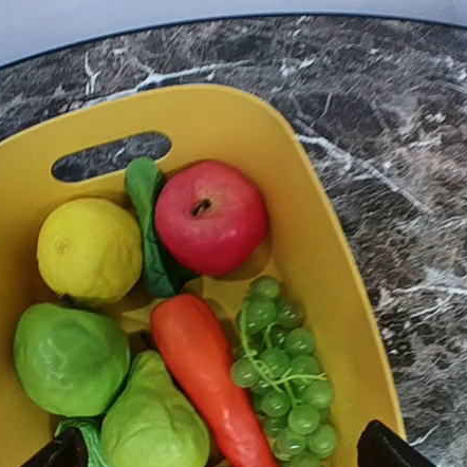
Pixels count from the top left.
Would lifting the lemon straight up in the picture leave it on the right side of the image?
No.
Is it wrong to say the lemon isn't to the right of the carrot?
No.
